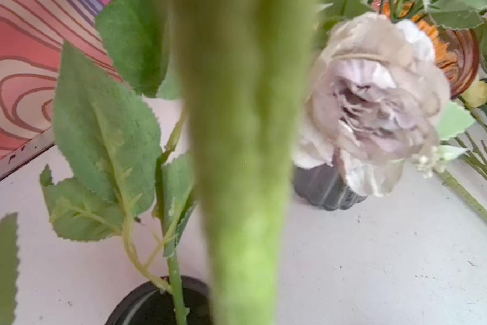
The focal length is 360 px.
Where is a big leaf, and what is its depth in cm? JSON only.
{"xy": [104, 124], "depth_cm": 16.4}
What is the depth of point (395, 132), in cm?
13.6
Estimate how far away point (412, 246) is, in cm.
39.8
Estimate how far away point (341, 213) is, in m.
0.41
